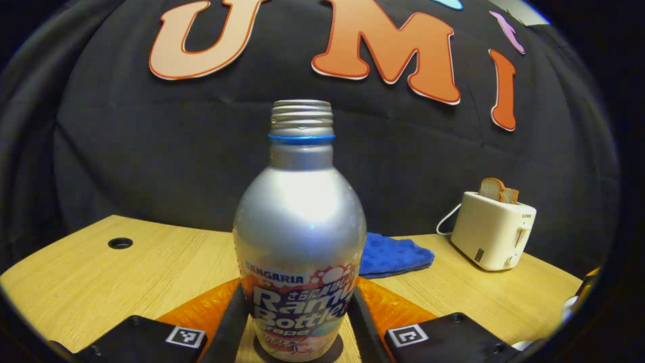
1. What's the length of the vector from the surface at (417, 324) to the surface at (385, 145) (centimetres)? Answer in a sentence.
Going straight from the surface at (417, 324) to the surface at (385, 145) covers 40.2 centimetres.
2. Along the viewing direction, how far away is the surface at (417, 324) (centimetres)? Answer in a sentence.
The z-distance from the camera to the surface at (417, 324) is 7.0 centimetres.
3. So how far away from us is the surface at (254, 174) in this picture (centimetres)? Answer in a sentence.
Measured from the camera, the surface at (254, 174) is 40.4 centimetres away.
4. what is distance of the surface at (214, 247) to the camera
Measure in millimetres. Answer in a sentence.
The camera is separated from the surface at (214, 247) by 350 millimetres.
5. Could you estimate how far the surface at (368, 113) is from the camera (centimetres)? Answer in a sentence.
The distance between the lens and the surface at (368, 113) is 40.6 centimetres.
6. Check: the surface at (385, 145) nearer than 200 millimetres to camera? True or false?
false
